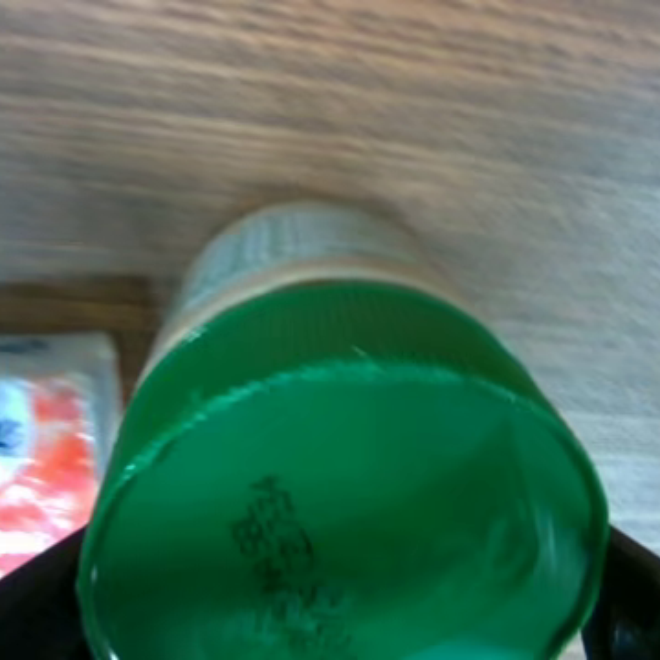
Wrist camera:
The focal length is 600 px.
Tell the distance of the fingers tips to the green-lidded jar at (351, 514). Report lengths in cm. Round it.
approx. 3 centimetres
